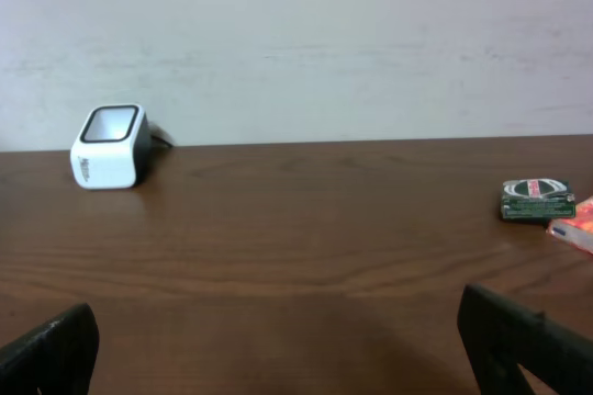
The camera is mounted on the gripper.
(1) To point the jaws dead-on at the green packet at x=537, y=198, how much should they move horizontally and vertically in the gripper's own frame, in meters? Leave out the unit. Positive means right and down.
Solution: 0.284, 0.086
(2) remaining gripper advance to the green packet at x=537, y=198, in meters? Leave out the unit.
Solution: 0.269
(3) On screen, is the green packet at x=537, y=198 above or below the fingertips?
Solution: above
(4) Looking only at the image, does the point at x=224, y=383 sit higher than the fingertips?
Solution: no
